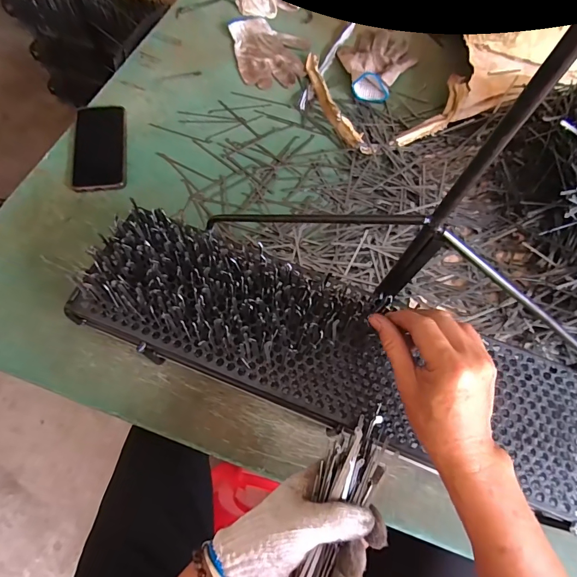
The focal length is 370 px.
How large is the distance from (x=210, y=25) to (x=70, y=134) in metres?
0.360

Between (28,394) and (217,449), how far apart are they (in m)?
0.875

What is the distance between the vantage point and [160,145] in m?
0.595

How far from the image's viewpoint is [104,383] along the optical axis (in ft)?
1.419

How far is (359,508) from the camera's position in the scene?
11.40 inches

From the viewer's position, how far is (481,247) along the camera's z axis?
21.48 inches

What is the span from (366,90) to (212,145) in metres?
0.293

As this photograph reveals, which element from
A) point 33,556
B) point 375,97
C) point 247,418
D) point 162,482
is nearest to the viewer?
point 247,418

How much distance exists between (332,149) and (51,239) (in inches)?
17.37

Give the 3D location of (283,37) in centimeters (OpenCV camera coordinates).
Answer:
(-1.0, -48.8, 72.1)

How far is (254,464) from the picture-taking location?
0.409 m

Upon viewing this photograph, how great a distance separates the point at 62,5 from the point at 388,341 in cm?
148.9

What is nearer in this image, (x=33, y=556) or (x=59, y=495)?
(x=33, y=556)

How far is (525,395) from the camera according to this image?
370 millimetres

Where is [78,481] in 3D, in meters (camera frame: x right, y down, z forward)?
(-0.536, 0.491, 0.945)

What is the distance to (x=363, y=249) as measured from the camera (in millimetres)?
520

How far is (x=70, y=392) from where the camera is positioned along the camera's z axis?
426mm

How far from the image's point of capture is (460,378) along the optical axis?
0.249 meters

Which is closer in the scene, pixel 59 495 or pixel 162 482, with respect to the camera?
pixel 162 482

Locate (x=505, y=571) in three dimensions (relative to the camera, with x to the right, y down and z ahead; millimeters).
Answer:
(141, 185, 242)

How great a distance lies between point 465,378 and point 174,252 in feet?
0.923

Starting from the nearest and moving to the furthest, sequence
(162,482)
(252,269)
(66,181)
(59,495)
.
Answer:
(252,269)
(162,482)
(66,181)
(59,495)

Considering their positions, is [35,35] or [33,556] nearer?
[33,556]
